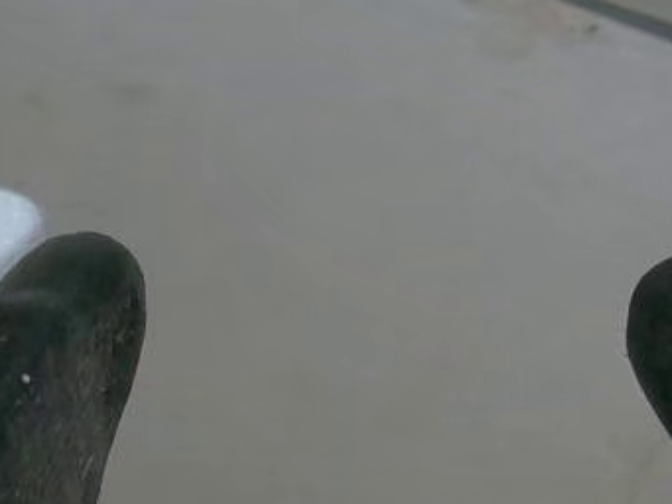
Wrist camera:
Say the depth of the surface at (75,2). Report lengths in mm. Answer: 543
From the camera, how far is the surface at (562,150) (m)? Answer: 0.551
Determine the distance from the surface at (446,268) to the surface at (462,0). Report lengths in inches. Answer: 7.9
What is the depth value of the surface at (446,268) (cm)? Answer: 60.9
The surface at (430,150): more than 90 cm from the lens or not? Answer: no
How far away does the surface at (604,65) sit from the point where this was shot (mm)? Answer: 519
